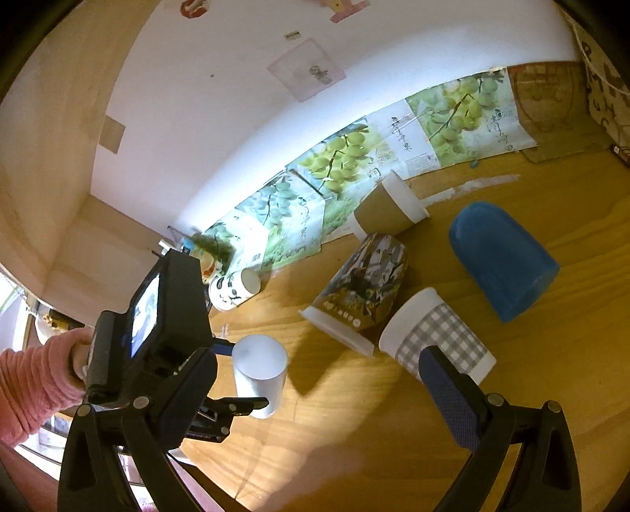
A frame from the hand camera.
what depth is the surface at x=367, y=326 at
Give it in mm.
Approx. 210 millimeters.
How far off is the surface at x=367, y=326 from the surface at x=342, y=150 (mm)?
Approx. 260 millimeters.
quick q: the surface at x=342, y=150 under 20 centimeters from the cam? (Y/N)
N.
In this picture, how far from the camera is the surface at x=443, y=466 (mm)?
Approx. 150 millimeters.
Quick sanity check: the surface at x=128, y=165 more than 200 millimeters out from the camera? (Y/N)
Y.
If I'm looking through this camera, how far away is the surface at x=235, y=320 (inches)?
Approx. 18.5 inches.
